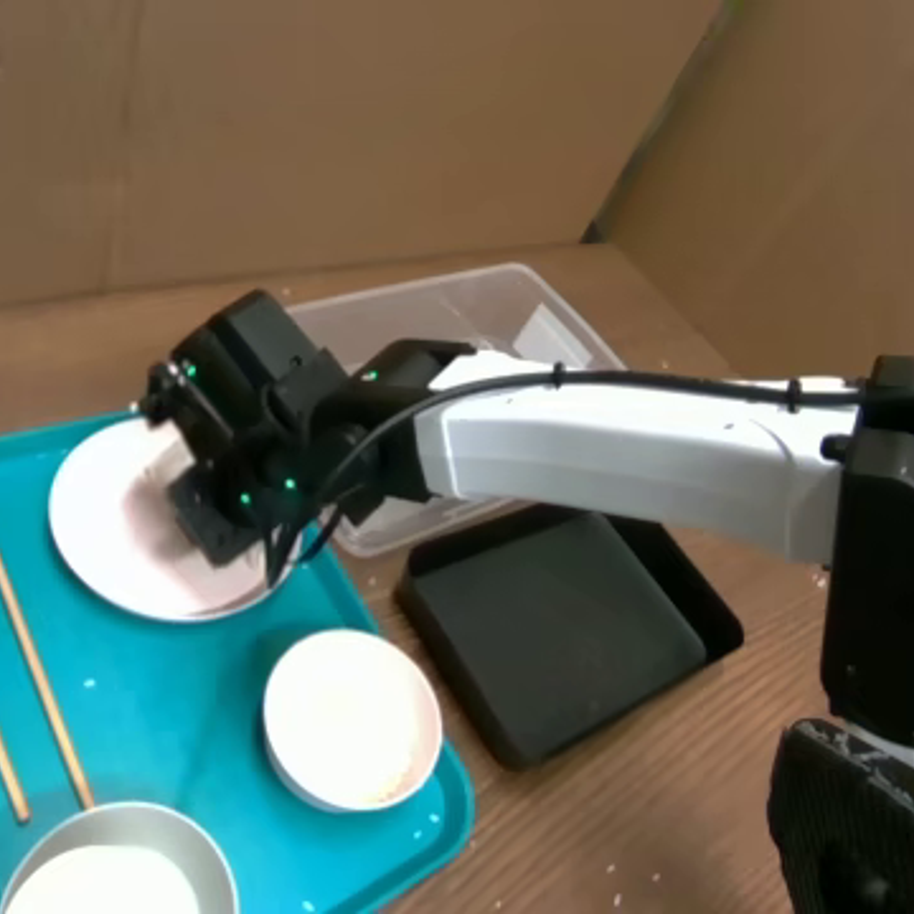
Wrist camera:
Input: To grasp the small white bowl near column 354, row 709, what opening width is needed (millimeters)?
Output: 117
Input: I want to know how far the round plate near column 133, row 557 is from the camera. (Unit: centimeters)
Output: 59.6
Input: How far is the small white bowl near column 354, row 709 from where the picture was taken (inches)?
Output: 22.2
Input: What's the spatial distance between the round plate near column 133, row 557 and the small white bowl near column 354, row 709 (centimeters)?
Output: 19.2
